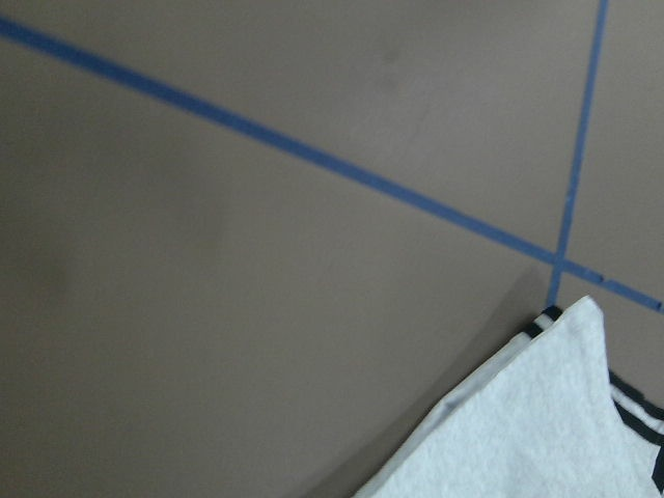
the depth at the point at (492, 141), in inches?
13.0
Let me know the depth of the point at (63, 332). Give it in inches.
8.9
distance camera the point at (214, 165)
Give it in inches.
10.0
Quick one: depth of the point at (305, 362), in inches?
10.8
